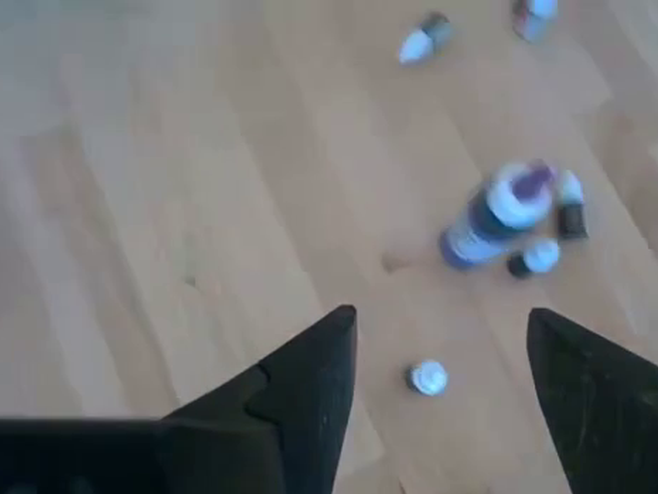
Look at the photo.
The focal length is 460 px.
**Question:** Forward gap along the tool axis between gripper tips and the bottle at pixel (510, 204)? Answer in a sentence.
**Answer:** To be level with the bottle at pixel (510, 204), the gripper must still advance 4.7in.

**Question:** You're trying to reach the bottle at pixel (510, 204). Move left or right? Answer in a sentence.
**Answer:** The bottle at pixel (510, 204) is positioned to the gripper's right.

